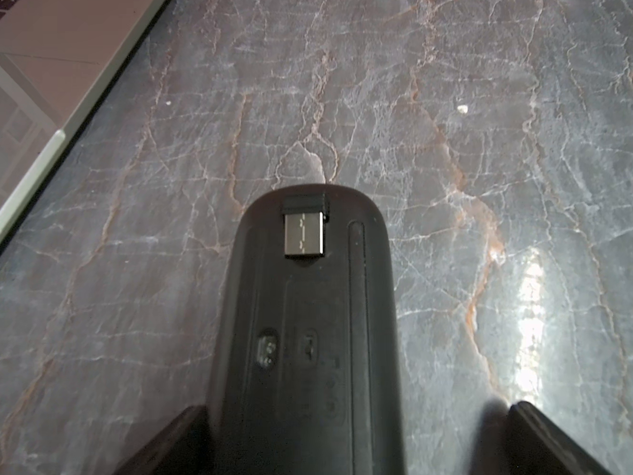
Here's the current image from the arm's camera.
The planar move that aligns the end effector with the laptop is 19.5 cm to the left and 10.5 cm up.
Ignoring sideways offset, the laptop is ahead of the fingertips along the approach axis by 15.6 cm.
